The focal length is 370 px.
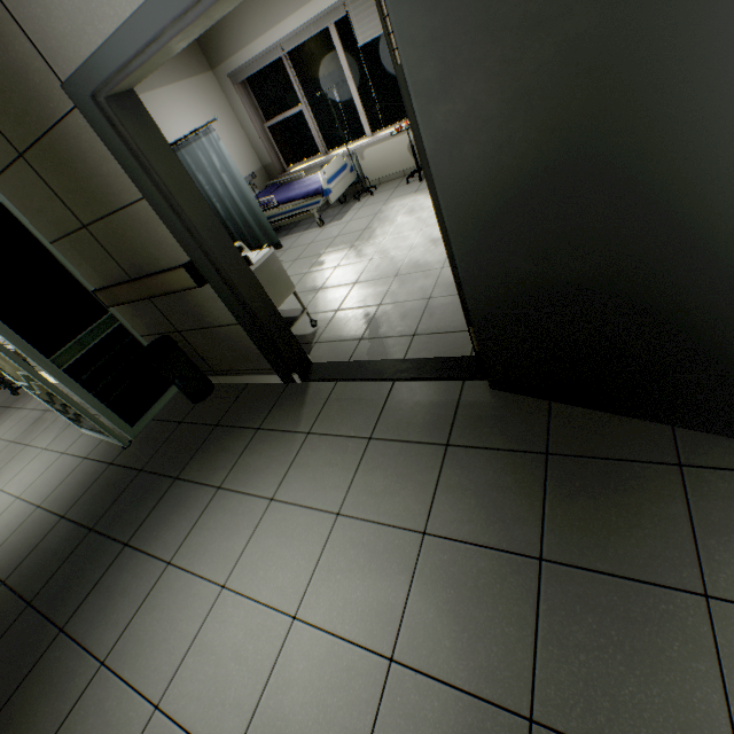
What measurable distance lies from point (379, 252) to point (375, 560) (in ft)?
11.6

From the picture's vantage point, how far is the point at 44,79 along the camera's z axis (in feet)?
6.21

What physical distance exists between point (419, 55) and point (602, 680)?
82.2 inches

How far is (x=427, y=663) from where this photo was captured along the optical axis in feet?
4.51

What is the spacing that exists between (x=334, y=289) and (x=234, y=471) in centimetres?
232

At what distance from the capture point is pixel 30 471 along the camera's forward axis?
3797 mm

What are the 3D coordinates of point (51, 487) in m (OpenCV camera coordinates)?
(-2.92, 1.12, 3.40)

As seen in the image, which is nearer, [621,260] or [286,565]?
[621,260]

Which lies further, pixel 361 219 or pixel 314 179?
pixel 314 179

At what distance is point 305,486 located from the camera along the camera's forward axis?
222 centimetres

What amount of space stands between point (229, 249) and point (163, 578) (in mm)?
2065

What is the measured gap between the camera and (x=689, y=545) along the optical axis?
1329mm

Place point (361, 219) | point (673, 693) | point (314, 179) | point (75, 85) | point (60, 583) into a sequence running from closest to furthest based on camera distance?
point (673, 693) → point (75, 85) → point (60, 583) → point (361, 219) → point (314, 179)

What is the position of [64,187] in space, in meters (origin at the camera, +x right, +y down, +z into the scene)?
(-1.99, -1.18, 2.42)

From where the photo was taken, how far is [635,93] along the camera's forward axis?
37.8 inches

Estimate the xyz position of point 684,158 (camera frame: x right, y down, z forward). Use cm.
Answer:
(86, -56, 99)

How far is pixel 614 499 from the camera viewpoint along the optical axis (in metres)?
1.53

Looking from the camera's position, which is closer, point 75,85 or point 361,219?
point 75,85

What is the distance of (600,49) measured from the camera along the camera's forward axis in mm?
941

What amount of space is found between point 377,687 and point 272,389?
87.1 inches

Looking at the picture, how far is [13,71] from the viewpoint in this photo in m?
1.92

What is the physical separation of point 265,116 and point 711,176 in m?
7.66

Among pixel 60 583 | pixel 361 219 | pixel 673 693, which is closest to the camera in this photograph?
pixel 673 693
